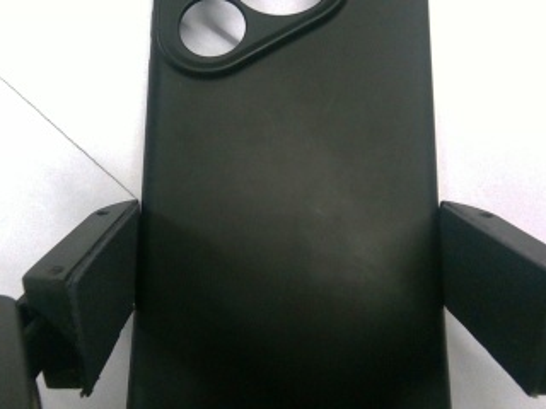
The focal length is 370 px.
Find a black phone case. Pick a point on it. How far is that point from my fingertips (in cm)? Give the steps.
Where the fingertips would meet: pixel (281, 225), depth ≈ 11.2 cm
Black phone case: pixel (289, 317), depth ≈ 8.2 cm
Forward = object depth - fingertip depth = 8.2 - 11.2 = -3.0 cm
Right of the fingertips ≈ -0.1 cm
Down from the fingertips ≈ 1.9 cm
Total distance = √(forward² + right² + down²) = √((-3.0)² + (-0.1)² + 1.9²) = 3.6 cm
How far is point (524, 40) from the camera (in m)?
0.11
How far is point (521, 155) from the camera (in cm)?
10.5
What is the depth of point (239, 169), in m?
0.08
